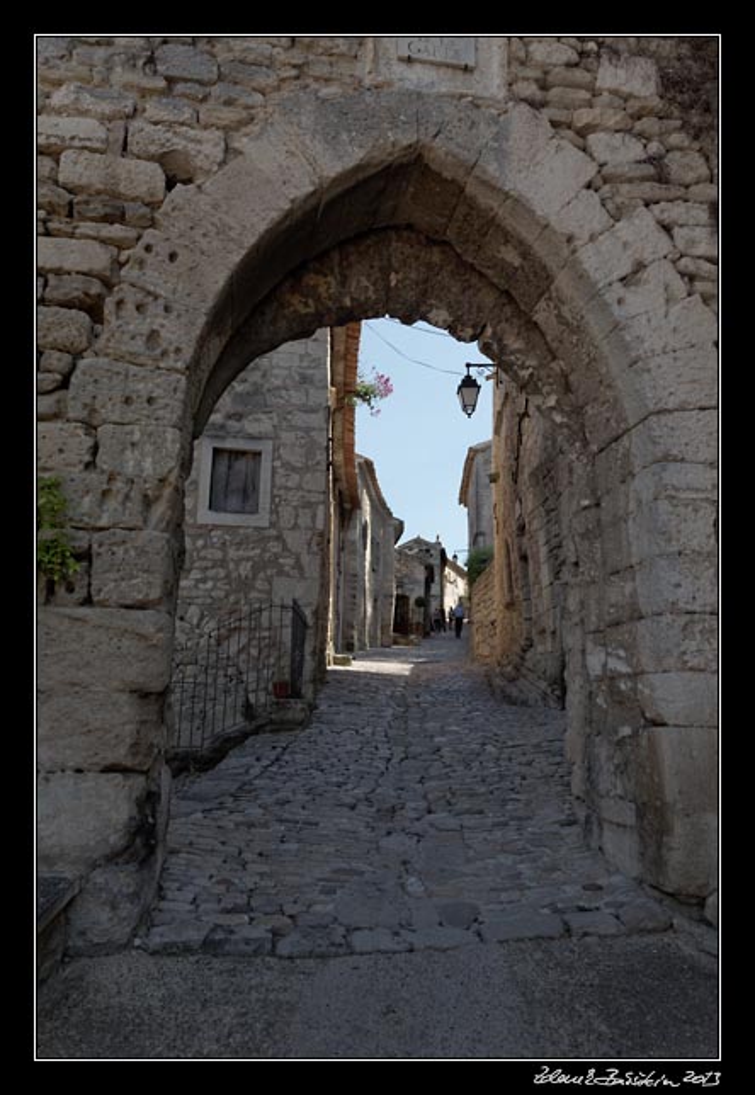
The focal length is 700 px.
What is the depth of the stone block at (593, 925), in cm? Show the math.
Endpoints: (567, 925), (619, 922)
Physical size ≈ 20.0 cm
Size in the image = sqrt((619 - 567)^2 + (925 - 922)^2) = 52 px
Depth = focal length * physical size / size in the image = 700 * 20.0 / 52 = 269.2 cm
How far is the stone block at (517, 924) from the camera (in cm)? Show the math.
Endpoints: (482, 929), (562, 923)
Physical size ≈ 31.1 cm
Size in the image = sqrt((562 - 482)^2 + (929 - 923)^2) = 80 px
Depth = focal length * physical size / size in the image = 700 * 31.1 / 80 = 272.1 cm
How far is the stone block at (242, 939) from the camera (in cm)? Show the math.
Endpoints: (204, 940), (272, 943)
Physical size ≈ 24.6 cm
Size in the image = sqrt((272 - 204)^2 + (943 - 940)^2) = 68 px
Depth = focal length * physical size / size in the image = 700 * 24.6 / 68 = 253.2 cm
